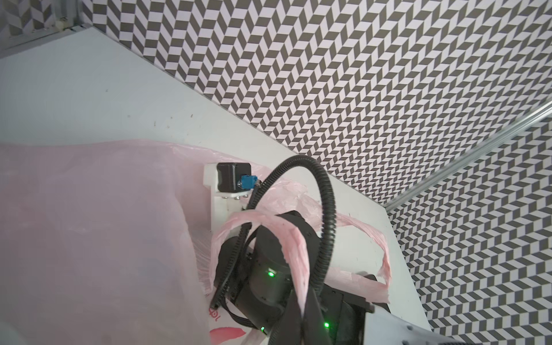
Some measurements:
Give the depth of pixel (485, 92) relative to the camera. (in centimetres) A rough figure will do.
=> 60 cm
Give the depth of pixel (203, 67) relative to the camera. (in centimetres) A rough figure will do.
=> 51 cm
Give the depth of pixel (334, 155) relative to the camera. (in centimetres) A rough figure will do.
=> 76 cm
